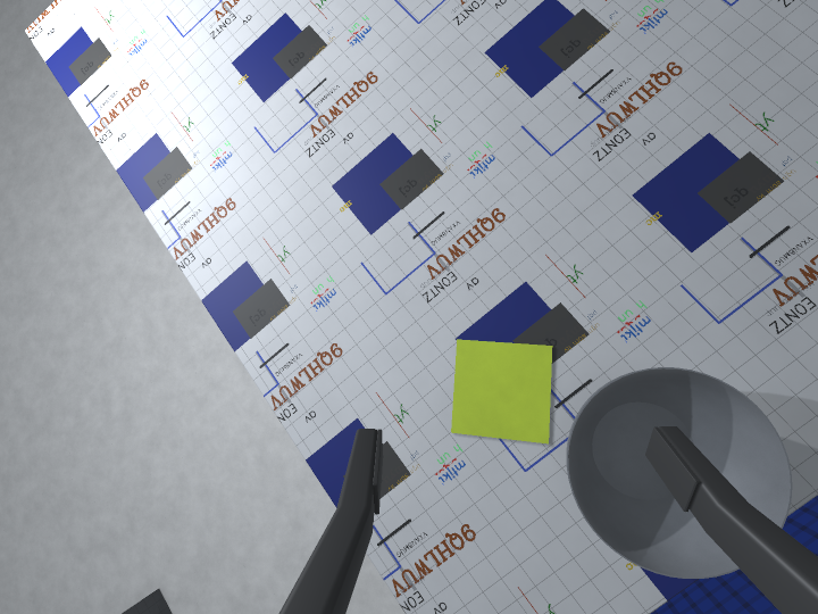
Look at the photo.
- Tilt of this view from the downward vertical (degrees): 14°
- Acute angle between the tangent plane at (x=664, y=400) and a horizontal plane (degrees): 52°
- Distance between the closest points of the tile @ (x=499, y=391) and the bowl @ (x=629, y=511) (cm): 4 centimetres
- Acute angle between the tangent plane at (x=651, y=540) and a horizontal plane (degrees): 64°
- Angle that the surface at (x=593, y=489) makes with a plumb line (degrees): 33°
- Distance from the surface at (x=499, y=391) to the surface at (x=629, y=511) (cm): 17 centimetres
